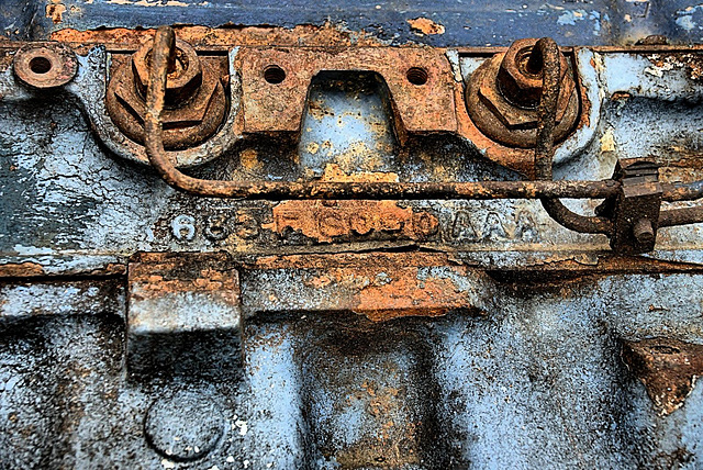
- What's the camera's distance to the metal rod at 336,188 in cm?
= 37
- How far apart, point to point, are the metal rod at 336,188 and the hex nut at 181,107 in cm?
= 7
- If I'm looking through this camera, how far away is the metal bracket at 634,206 in cm?
= 39
- If you stretched a string from the point at 166,203 straight to the small bolt at 524,74, how long would it be in cm?
= 13
- Camera distance of the small bolt at 524,74 in cm?
= 42
